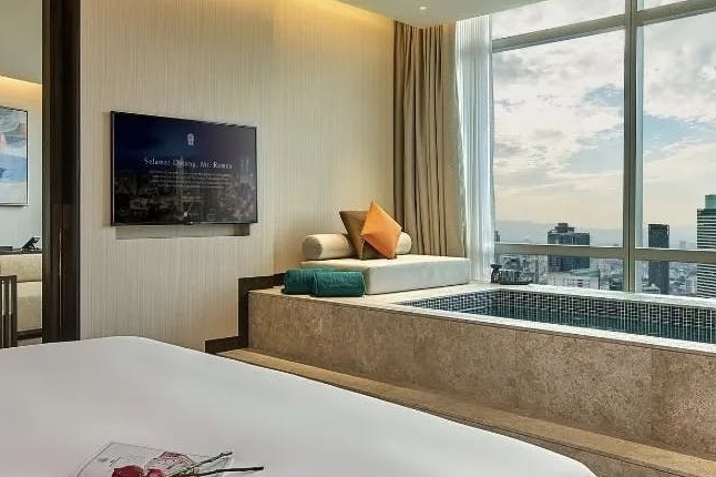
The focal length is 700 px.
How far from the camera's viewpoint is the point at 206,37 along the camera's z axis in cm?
496

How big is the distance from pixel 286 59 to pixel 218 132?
1069mm

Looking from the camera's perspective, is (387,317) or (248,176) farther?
(248,176)

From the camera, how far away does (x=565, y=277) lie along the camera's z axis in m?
5.64

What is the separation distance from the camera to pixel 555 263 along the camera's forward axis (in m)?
5.72

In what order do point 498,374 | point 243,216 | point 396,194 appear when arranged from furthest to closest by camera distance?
point 396,194 → point 243,216 → point 498,374

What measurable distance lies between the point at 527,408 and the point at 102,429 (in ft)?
7.67

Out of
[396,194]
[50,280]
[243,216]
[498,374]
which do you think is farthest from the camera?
[396,194]

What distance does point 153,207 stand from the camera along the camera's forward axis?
4674 mm

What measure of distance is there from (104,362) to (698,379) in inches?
86.2

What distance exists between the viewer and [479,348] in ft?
11.6

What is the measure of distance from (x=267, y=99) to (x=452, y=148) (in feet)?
5.71

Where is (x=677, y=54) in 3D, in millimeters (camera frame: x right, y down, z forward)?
(2363, -1355, 5018)

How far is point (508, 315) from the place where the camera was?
16.6ft

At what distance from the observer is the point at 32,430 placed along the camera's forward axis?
1.44 m

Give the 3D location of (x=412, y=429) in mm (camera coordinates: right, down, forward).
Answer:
(112, 385, 1395)

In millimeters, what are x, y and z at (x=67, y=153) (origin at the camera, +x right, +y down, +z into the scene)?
(-1752, -512, 4377)

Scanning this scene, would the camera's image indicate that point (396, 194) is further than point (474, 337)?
Yes

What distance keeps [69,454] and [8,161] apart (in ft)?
10.7

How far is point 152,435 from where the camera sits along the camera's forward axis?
4.63ft

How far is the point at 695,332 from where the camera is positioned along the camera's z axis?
398 centimetres

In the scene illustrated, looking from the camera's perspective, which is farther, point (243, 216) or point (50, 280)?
point (243, 216)

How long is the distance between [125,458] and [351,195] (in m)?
5.04
